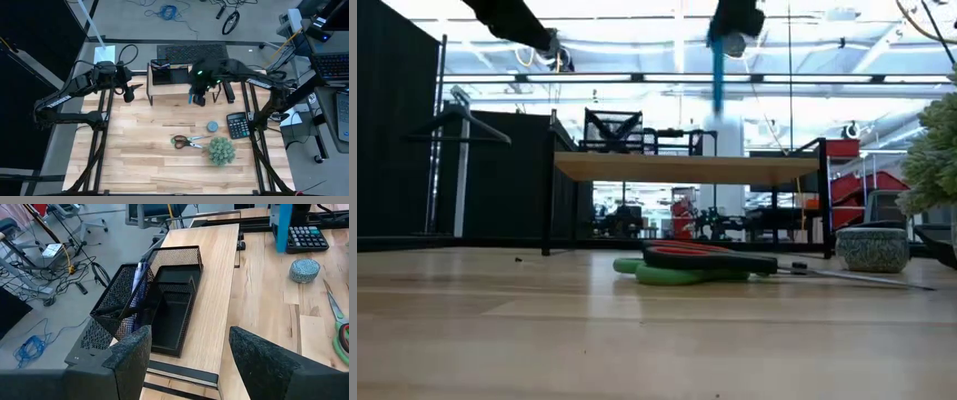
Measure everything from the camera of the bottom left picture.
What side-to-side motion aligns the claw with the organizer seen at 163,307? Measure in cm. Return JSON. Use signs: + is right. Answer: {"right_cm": -3.4}
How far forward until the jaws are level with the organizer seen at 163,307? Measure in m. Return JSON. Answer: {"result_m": 0.204}
